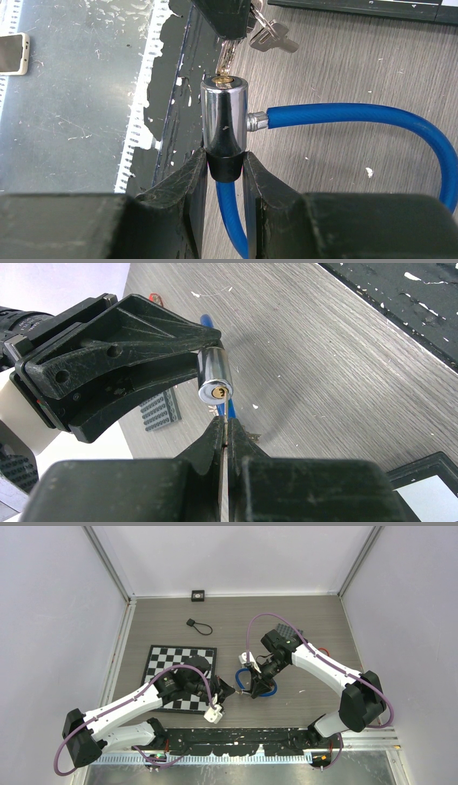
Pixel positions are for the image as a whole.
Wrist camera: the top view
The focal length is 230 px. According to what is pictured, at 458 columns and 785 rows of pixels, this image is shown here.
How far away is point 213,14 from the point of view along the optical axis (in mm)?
100

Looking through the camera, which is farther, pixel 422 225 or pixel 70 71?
pixel 70 71

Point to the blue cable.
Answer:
(351, 114)

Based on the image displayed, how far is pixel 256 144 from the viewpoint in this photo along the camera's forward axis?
0.282 metres

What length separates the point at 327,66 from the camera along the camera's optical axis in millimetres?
256

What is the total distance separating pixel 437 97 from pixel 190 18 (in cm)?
29.7

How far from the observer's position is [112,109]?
14.37 inches

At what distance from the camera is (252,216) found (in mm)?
86

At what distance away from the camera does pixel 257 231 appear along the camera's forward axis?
75 millimetres

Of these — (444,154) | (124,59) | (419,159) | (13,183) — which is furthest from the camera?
(13,183)

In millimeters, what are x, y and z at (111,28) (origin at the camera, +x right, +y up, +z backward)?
(-193, 164, -374)

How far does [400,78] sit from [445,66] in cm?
3.6

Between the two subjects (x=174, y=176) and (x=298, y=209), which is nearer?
(x=298, y=209)

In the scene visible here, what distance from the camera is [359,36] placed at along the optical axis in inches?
9.67

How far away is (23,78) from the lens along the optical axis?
0.455 meters

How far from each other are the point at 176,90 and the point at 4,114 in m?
0.412

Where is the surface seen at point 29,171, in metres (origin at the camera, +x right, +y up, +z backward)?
(-0.378, -0.077, -0.435)

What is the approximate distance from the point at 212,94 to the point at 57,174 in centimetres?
42.4
